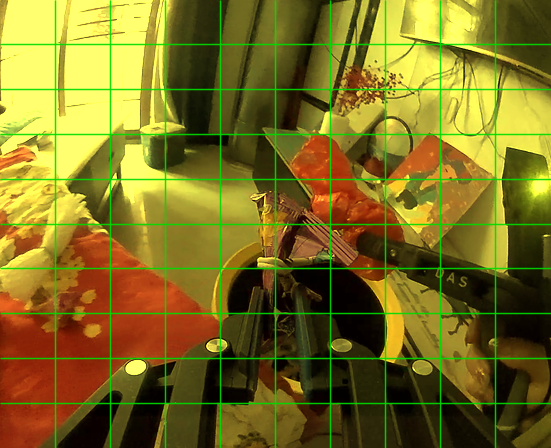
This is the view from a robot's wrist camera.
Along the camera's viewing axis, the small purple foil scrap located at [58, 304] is 15.0 cm out.
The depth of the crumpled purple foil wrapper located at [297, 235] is 12.8 cm.
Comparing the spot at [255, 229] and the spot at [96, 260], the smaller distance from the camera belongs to the spot at [96, 260].
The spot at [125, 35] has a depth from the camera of 143.7 cm.
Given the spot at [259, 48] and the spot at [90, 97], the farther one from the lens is the spot at [90, 97].
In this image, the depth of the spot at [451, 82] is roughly 64.1 cm.
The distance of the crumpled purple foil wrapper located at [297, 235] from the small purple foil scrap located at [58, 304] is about 19.6 cm.
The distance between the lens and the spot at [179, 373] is 6.4 cm.
